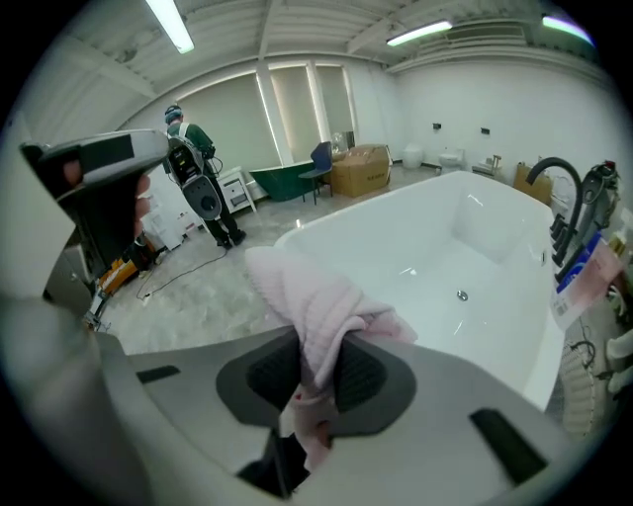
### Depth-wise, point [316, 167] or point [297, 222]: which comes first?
point [297, 222]

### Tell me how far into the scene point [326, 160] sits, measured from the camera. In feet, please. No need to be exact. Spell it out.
seven feet

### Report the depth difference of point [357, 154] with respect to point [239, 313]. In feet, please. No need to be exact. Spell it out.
four feet

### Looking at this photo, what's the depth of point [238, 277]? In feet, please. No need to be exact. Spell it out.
four feet

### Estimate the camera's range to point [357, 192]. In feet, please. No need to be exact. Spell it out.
seven feet

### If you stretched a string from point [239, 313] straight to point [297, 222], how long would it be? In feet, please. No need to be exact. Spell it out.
four feet

